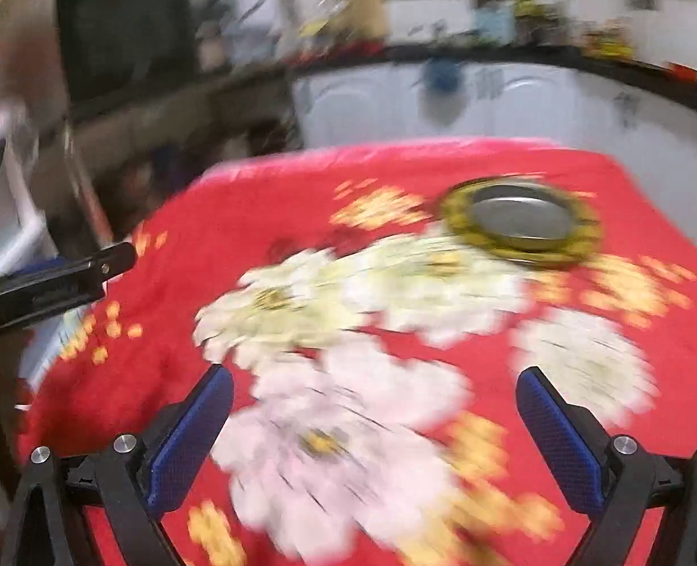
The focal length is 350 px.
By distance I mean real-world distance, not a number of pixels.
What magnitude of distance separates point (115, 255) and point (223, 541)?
0.562 ft

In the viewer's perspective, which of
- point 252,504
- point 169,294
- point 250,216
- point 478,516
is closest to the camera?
point 478,516

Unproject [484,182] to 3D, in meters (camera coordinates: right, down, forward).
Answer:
(0.173, -0.129, 0.412)

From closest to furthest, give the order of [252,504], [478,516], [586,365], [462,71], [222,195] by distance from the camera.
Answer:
[478,516], [252,504], [586,365], [222,195], [462,71]

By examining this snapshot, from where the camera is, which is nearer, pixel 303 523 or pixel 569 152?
pixel 303 523

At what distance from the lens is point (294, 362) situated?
254 mm

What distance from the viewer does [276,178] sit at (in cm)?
53.6

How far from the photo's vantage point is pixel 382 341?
0.255 meters

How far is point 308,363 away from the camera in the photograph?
25.1cm

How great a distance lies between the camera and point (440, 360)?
235mm

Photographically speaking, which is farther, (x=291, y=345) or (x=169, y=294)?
(x=169, y=294)

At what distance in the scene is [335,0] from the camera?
1.220 metres

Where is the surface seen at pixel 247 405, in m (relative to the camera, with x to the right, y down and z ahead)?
(-0.073, 0.087, 0.231)

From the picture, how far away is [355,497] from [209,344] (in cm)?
17.7

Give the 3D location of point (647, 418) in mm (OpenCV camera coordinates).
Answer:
(200, 96, 158)

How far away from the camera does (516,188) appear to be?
1.296 ft

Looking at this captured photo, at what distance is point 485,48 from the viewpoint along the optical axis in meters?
1.168

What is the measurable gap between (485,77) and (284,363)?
1.454 meters

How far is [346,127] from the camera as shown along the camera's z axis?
141.2 cm

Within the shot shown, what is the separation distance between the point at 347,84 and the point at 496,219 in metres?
1.221

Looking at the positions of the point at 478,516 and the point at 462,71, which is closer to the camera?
the point at 478,516

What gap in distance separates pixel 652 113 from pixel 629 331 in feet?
3.351

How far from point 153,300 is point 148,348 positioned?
73 millimetres
